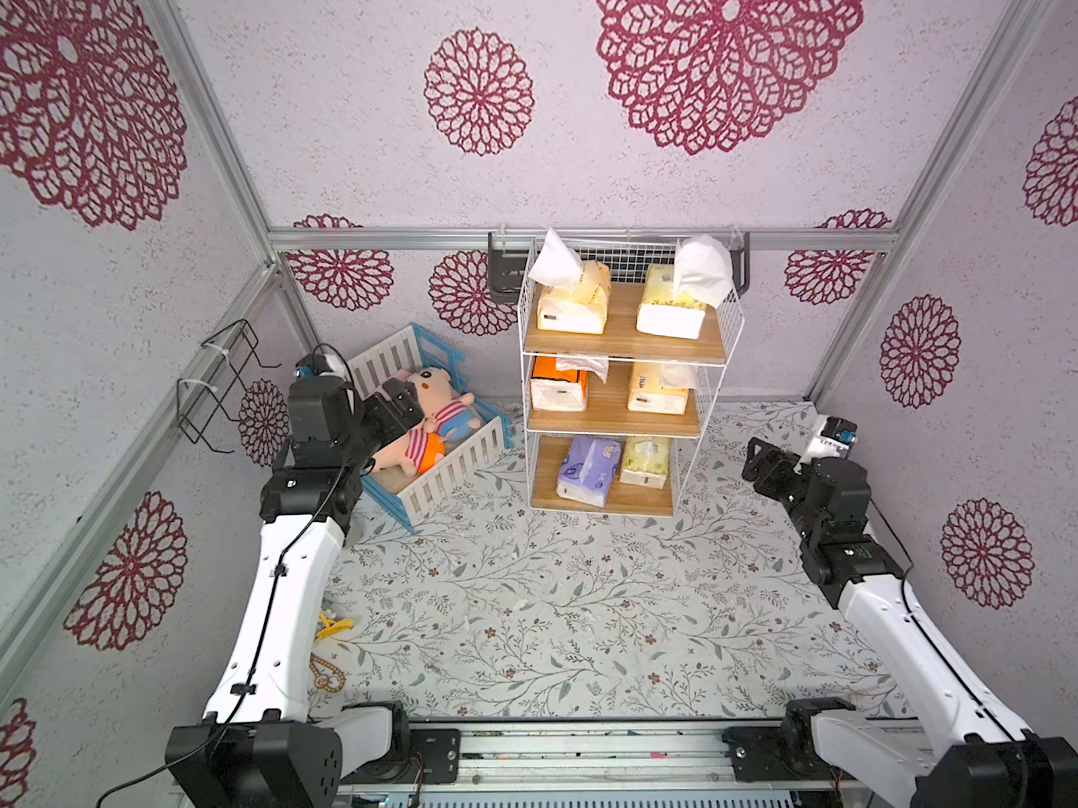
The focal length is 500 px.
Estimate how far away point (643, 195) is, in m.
0.910
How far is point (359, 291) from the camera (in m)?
1.056
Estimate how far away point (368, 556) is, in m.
0.976
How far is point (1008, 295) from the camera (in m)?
0.750
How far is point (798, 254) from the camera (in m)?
1.009
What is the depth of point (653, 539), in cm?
99.7
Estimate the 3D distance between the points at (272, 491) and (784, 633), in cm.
82.9
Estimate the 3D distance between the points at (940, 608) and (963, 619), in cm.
3.9
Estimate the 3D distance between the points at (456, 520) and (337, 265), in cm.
56.6
